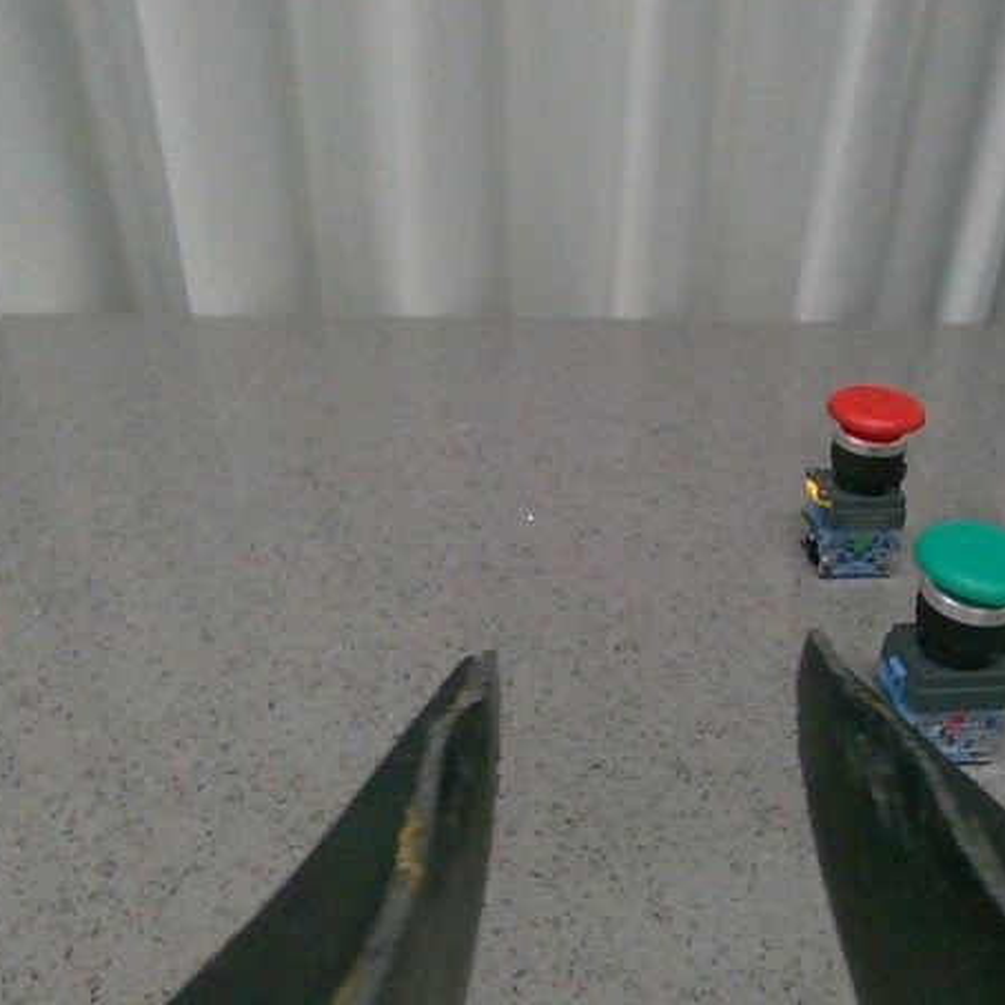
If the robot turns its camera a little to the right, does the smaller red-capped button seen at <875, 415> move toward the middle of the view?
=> yes
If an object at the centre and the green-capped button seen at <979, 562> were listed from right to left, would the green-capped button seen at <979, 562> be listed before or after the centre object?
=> before
